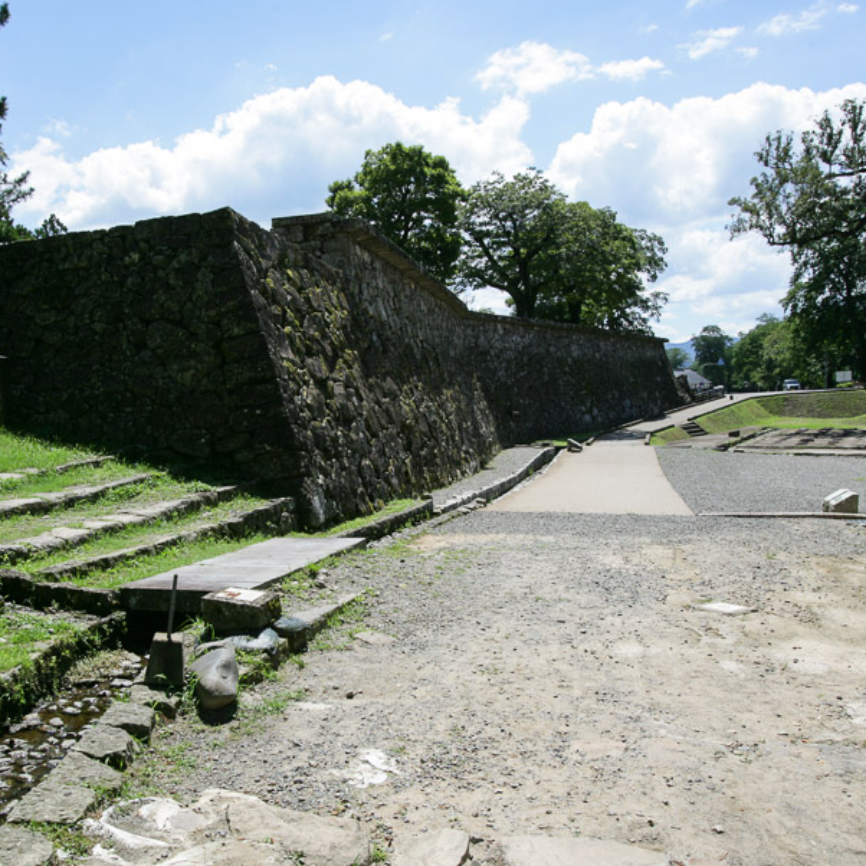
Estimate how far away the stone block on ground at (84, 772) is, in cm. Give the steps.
Edge pixels: (49, 773), (122, 782)
Physical size ≈ 27.6 cm
Apparent size = √((122 - 49)² + (782 - 773)²) = 74 px
Focal length ≈ 780 px
Distance from the camera = focal length · physical size / apparent size = 780 · 27.6 / 74 = 290.9 cm
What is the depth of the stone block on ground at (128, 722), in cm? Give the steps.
Edge pixels: (101, 715), (150, 734)
Physical size ≈ 22.8 cm
Apparent size = √((150 - 101)² + (734 - 715)²) = 53 px
Distance from the camera = focal length · physical size / apparent size = 780 · 22.8 / 53 = 335.5 cm
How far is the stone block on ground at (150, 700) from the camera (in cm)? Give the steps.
Edge pixels: (129, 688), (176, 709)
Physical size ≈ 23.9 cm
Apparent size = √((176 - 129)² + (709 - 688)²) = 51 px
Distance from the camera = focal length · physical size / apparent size = 780 · 23.9 / 51 = 365.5 cm
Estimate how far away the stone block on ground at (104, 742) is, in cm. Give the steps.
Edge pixels: (81, 733), (134, 752)
Physical size ≈ 23.1 cm
Apparent size = √((134 - 81)² + (752 - 733)²) = 56 px
Distance from the camera = focal length · physical size / apparent size = 780 · 23.1 / 56 = 321.8 cm
